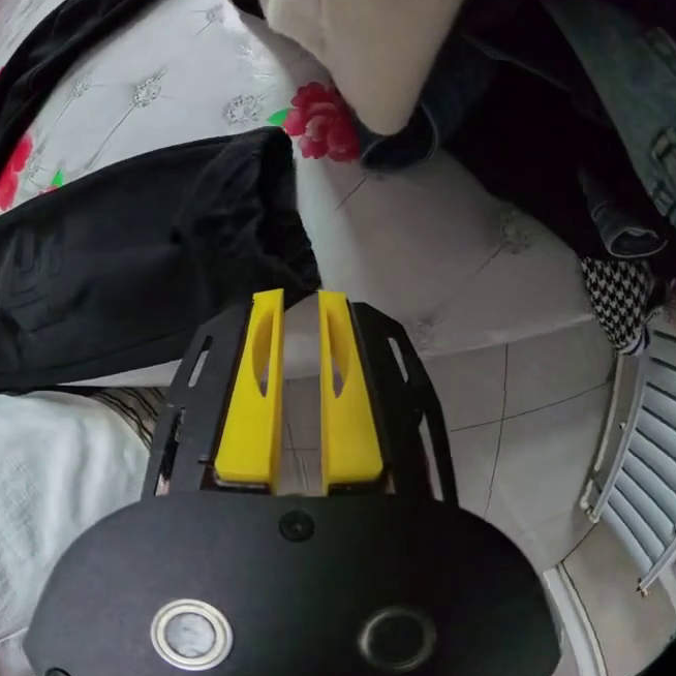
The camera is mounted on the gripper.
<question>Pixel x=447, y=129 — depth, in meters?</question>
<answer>approximately 0.153 meters</answer>
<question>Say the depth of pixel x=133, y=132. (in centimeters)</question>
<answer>approximately 18.5 centimeters</answer>
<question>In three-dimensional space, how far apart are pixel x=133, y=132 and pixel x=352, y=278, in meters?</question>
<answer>approximately 0.252 meters</answer>
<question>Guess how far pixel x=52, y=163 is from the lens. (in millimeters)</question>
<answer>approximately 185 millimeters</answer>
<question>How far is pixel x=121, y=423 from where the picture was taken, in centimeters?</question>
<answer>approximately 28.5 centimeters</answer>
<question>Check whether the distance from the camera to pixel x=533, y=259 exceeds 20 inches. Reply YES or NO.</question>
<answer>NO</answer>
